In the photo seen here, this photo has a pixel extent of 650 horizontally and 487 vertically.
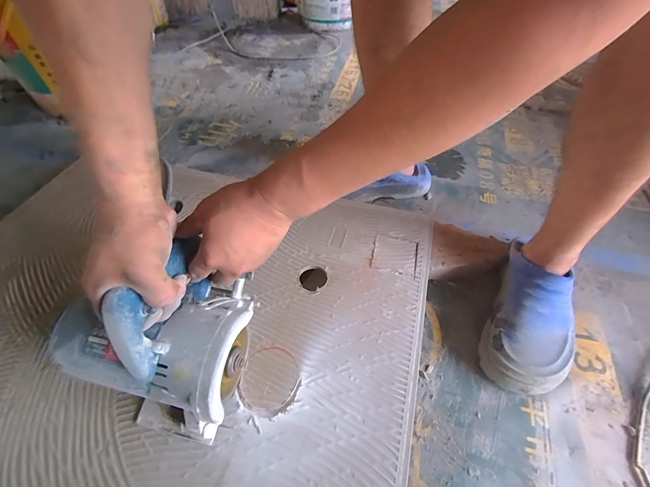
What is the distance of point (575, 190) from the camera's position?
37.1cm

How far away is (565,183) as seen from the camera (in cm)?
38.3

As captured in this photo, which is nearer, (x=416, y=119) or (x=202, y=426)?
(x=416, y=119)

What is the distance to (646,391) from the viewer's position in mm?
431

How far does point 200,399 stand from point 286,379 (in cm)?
11.9

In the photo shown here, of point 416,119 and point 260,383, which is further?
point 260,383

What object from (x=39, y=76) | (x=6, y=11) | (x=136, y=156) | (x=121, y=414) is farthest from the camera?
(x=39, y=76)

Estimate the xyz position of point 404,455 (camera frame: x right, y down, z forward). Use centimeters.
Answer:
(8.8, 23.5, 34.3)

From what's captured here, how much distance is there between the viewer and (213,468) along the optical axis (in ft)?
1.099

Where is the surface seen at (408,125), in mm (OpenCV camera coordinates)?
(54, -76, 201)

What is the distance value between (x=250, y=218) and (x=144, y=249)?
0.295 feet

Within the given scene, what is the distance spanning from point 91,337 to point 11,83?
3.985ft

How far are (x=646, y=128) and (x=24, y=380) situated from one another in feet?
2.394

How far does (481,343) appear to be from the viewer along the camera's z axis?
0.463 m

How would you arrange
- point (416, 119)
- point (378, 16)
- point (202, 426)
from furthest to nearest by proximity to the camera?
point (378, 16), point (202, 426), point (416, 119)

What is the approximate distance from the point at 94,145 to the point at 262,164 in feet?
1.740

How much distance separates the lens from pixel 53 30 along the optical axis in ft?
0.709

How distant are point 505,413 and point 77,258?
684 mm

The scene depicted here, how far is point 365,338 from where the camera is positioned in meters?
0.424

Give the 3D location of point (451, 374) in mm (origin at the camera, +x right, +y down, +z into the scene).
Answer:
(182, 189, 448)

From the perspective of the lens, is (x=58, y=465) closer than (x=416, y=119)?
No

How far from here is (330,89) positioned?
977 millimetres

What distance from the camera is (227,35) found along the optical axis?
1236 millimetres
